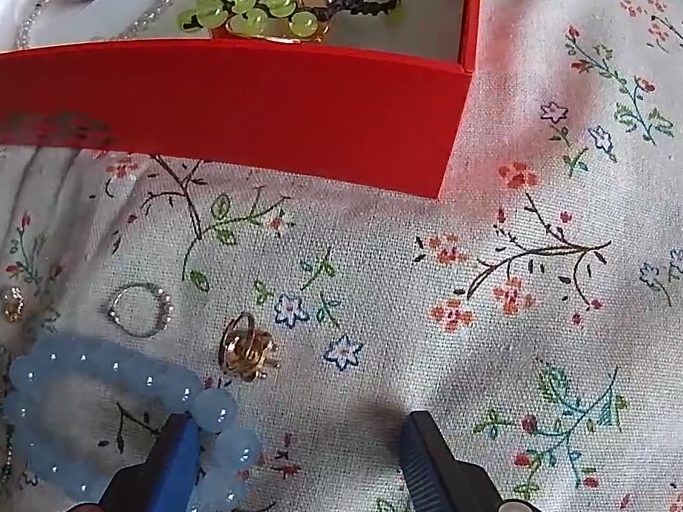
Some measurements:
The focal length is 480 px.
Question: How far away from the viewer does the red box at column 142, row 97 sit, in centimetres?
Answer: about 10.6 cm

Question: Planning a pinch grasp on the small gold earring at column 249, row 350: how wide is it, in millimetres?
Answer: about 16 mm

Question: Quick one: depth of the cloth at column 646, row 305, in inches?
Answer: about 4.4 in

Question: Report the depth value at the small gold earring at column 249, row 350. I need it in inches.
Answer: about 4.9 in

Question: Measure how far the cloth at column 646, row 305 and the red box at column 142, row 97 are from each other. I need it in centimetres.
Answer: about 15.0 cm

